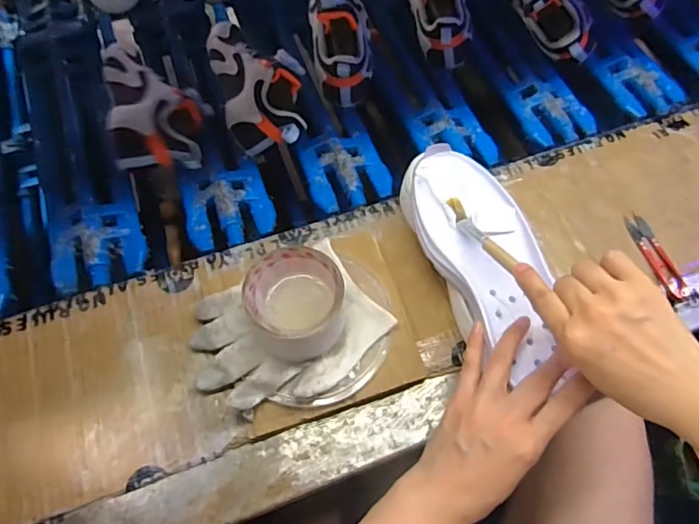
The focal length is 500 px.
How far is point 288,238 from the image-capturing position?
50.7cm

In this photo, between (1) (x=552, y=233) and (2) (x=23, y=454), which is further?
(1) (x=552, y=233)

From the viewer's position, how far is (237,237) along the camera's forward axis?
1.810 feet

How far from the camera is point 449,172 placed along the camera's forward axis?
18.57 inches

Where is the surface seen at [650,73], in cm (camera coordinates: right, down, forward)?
(40.3, -25.2, 64.5)

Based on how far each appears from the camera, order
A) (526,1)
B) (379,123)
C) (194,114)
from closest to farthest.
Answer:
(194,114), (526,1), (379,123)

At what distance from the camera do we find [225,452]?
1.394 ft

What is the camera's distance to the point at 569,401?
34.2 centimetres

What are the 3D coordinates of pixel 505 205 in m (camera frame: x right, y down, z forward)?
(0.147, -0.053, 0.461)

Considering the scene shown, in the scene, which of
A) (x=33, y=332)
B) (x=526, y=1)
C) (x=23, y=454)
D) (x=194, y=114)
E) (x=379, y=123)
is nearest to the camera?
(x=23, y=454)

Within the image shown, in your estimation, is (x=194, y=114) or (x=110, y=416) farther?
(x=194, y=114)

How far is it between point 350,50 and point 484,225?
0.28 m

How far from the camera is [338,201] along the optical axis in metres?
0.58

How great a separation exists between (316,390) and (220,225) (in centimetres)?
23.4

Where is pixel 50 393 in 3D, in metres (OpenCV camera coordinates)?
(-0.256, 0.113, 0.444)

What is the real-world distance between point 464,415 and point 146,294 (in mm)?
312

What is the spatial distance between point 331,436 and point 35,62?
0.59 m

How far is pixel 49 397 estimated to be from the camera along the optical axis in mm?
444

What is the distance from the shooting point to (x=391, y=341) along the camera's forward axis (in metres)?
0.45

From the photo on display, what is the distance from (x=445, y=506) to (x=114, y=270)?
0.41m

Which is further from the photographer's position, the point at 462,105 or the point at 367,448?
the point at 462,105

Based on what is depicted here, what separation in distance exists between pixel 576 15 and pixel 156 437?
686mm

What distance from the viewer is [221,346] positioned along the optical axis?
0.44 metres
